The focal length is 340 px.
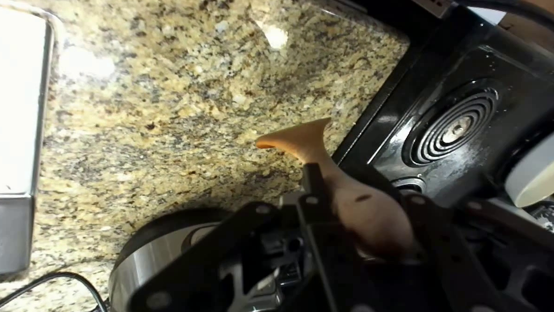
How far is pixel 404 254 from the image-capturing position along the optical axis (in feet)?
0.337

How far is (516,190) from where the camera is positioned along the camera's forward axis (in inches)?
30.33

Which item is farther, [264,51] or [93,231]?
[93,231]

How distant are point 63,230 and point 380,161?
45.4 centimetres

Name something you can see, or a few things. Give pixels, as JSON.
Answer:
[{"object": "spoon", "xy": [302, 138]}]

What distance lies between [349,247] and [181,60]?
29.8 cm

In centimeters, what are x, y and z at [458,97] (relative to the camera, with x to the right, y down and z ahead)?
(26.0, -8.4, 48.9)

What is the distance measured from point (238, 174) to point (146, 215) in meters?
0.142

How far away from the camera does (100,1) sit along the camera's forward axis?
0.277m

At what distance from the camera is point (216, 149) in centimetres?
44.8

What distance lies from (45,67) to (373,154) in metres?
0.414

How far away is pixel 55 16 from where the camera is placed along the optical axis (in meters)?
0.272

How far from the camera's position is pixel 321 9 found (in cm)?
36.4

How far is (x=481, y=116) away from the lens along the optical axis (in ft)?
1.783

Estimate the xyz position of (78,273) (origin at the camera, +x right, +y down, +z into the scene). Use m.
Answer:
(-0.300, 0.177, 0.521)

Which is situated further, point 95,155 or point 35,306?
point 35,306

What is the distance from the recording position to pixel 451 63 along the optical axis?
1.422ft

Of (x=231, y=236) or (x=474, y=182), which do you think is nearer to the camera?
(x=231, y=236)
